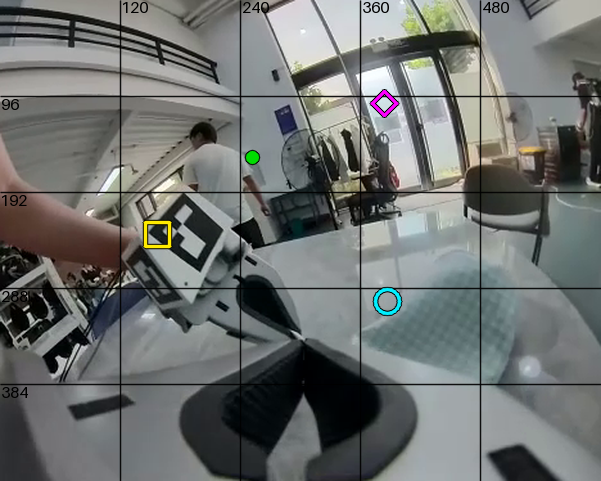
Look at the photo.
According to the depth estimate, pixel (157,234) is 0.12 m from the camera.
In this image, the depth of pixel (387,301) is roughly 0.27 m.
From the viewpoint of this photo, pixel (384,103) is 2.69 m away.
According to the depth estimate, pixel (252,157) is 3.32 m from the camera.
